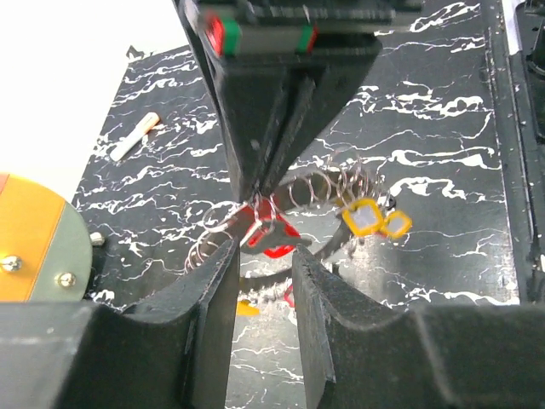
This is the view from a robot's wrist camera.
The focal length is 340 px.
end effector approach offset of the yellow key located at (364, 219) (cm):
4.1
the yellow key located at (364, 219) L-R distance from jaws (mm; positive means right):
60
